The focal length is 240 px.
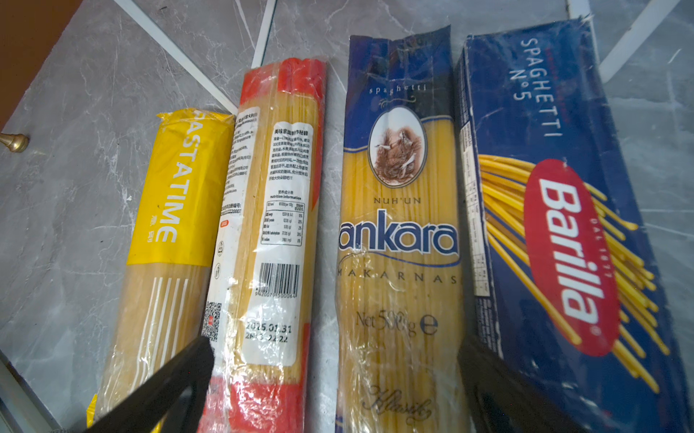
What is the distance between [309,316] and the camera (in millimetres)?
169

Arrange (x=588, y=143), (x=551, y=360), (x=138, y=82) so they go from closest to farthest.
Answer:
1. (x=551, y=360)
2. (x=588, y=143)
3. (x=138, y=82)

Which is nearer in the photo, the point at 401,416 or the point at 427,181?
the point at 401,416

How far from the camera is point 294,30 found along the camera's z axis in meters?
0.271

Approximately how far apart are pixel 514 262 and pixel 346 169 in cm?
11.1

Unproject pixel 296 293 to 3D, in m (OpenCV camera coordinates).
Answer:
(-0.029, 0.051, 0.164)

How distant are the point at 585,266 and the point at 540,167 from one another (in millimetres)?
48

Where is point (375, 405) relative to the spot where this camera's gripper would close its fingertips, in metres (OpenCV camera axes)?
(0.018, 0.043, 0.030)

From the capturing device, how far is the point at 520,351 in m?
0.110

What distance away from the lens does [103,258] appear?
0.264 meters

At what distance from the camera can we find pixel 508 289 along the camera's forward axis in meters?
0.118

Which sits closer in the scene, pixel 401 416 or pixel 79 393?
pixel 401 416

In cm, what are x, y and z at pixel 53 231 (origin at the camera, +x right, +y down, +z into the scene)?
(-35.8, 2.3, 30.3)

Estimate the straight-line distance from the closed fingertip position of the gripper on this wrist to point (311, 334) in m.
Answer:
0.092

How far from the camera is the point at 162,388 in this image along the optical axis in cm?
6.4

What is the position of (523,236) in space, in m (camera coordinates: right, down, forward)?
(0.090, 0.011, 0.119)

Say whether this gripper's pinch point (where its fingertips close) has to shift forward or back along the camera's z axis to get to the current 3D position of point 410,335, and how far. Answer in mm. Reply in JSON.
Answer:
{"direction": "forward", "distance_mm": 36}

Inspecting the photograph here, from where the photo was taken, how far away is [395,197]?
0.154m

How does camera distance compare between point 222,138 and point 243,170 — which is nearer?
point 243,170

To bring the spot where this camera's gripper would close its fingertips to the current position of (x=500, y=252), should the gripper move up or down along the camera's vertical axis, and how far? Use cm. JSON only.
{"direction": "up", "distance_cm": 3.1}

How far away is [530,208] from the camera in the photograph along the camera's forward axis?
4.78 inches

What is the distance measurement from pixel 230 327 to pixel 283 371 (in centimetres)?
4.5

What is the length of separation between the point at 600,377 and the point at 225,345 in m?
0.190

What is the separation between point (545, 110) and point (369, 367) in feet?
0.539

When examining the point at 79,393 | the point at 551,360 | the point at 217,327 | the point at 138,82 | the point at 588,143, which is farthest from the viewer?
the point at 138,82

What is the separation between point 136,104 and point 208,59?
118 millimetres

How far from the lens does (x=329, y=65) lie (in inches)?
9.54
